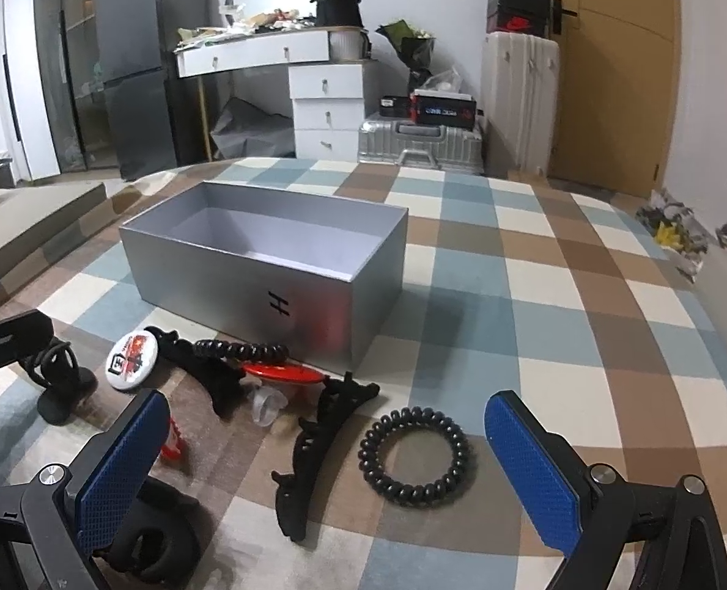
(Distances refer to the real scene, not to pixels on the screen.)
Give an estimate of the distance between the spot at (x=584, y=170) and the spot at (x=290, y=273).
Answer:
215.6 cm
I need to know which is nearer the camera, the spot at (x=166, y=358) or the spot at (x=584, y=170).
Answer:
the spot at (x=166, y=358)
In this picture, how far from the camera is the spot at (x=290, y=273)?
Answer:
18.2 cm
